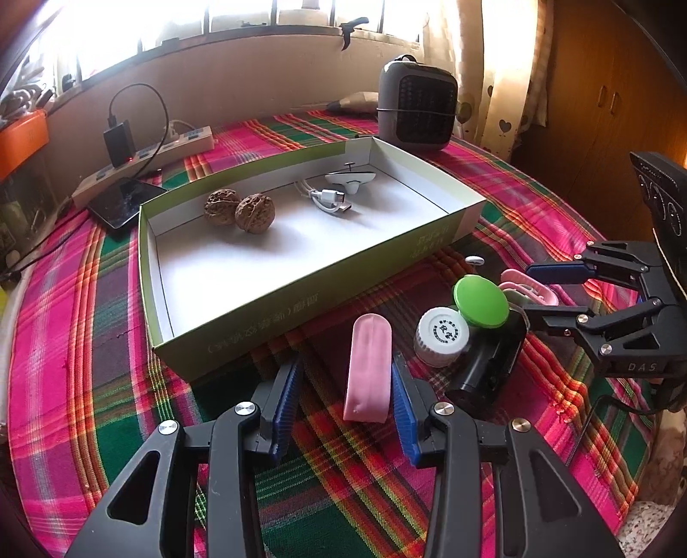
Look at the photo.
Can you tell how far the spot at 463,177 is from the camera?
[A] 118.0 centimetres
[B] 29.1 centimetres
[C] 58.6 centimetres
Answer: B
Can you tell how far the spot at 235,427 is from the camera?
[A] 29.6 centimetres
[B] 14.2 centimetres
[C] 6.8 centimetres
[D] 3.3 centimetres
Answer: C
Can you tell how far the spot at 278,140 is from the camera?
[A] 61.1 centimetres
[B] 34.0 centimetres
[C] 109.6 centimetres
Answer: B
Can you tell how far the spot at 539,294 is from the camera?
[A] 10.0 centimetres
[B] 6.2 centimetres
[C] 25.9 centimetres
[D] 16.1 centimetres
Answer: D
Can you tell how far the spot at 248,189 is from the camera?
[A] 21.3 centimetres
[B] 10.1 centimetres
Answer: A
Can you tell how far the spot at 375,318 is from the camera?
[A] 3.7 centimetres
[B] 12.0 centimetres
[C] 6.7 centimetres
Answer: B
